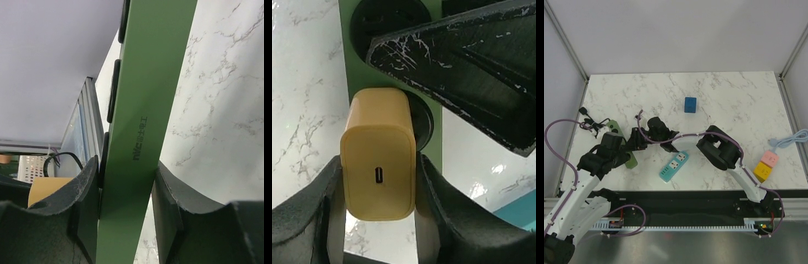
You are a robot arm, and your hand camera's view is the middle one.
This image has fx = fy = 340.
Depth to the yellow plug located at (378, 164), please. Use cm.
12.7

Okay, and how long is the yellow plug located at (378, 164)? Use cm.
5.8

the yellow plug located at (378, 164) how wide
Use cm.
2.8

